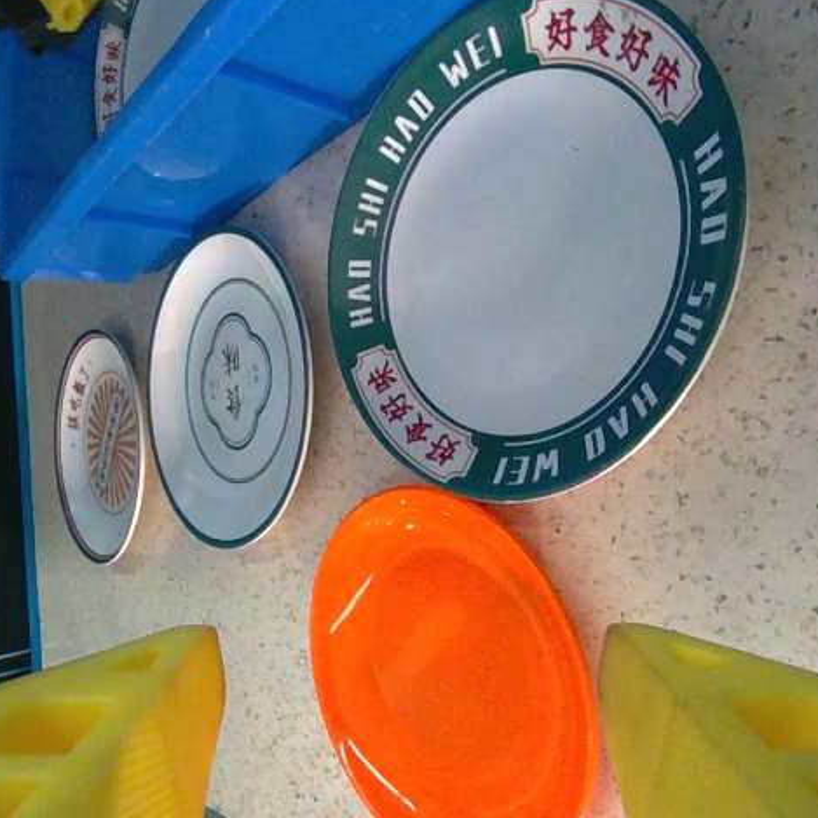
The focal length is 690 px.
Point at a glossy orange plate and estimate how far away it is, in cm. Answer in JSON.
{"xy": [454, 682], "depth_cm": 27.7}
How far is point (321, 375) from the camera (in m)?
0.346
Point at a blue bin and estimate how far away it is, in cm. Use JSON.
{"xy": [279, 63], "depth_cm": 26.3}
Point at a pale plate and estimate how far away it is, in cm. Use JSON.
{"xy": [229, 356], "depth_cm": 40.0}
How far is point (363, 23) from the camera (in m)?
0.248
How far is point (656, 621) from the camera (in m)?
0.219
